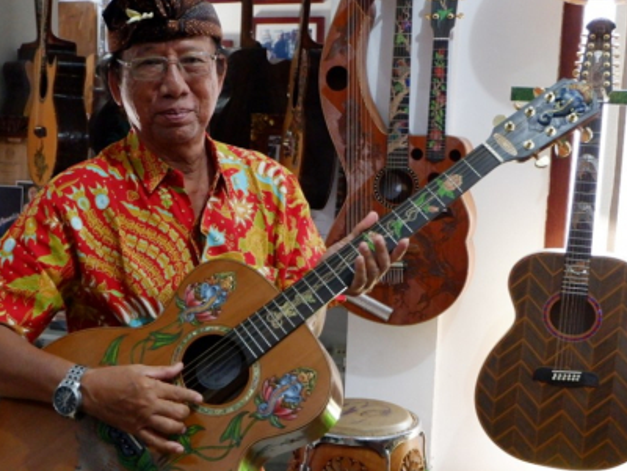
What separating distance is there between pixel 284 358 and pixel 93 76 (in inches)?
84.5

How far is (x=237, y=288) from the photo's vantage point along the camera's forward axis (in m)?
1.47

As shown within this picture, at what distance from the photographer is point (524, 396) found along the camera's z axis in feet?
8.52

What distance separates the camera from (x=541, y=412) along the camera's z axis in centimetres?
259

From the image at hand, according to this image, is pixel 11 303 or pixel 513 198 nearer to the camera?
pixel 11 303

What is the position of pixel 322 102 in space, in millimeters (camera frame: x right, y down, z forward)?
(25, -411, 2746)

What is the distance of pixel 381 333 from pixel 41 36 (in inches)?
66.8

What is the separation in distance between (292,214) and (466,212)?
118cm

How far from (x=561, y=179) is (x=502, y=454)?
916 mm

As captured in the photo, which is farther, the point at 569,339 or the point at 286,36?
the point at 286,36

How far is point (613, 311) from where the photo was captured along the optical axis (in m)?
2.51

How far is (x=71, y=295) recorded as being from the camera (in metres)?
1.50

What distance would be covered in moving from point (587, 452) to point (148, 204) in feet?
5.45

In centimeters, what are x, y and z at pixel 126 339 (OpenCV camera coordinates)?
(-31, 17, 145)

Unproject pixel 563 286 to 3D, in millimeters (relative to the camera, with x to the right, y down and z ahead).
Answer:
(698, 143, 2534)

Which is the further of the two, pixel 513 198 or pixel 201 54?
pixel 513 198

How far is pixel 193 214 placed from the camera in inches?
59.7

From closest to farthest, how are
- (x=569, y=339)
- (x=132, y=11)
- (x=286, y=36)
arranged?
1. (x=132, y=11)
2. (x=569, y=339)
3. (x=286, y=36)

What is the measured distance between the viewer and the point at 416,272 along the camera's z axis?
271cm

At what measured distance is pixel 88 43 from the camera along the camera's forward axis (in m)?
3.36

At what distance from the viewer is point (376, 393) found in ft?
9.54

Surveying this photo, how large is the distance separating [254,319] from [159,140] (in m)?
0.34

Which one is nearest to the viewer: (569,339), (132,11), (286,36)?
(132,11)
